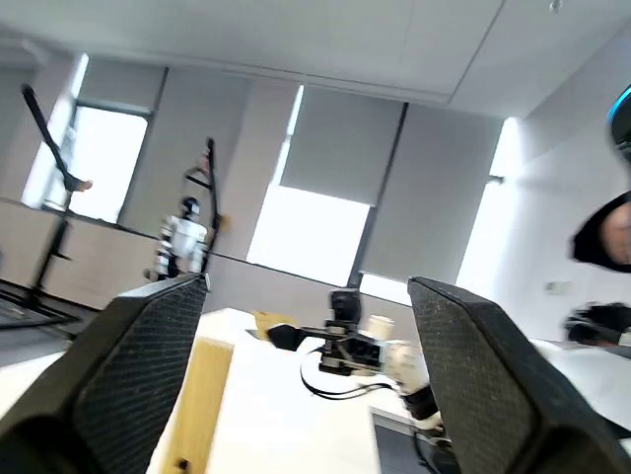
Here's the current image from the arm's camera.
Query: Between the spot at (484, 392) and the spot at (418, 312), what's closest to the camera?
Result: Looks like the spot at (484, 392).
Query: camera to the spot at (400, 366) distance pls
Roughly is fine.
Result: 408 mm.
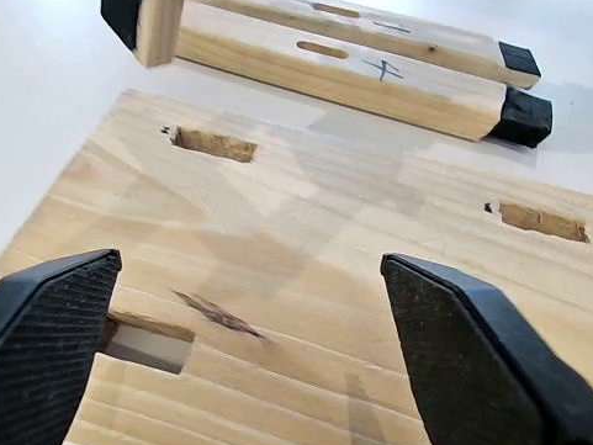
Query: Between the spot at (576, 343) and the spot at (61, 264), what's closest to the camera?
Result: Looks like the spot at (61, 264).
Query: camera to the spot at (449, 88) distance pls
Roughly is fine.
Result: 223 mm.
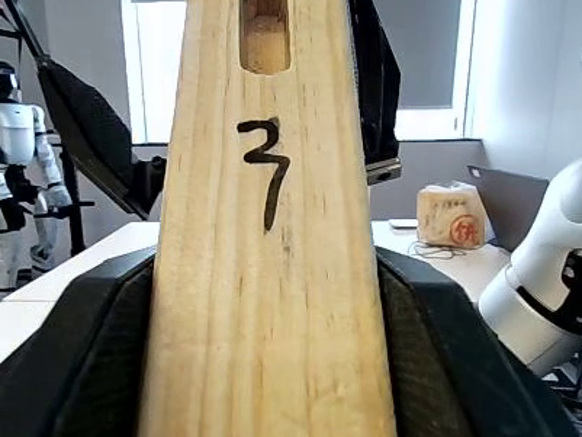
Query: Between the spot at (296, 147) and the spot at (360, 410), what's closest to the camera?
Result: Looks like the spot at (360, 410).
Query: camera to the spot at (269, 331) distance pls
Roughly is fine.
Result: 74 mm.
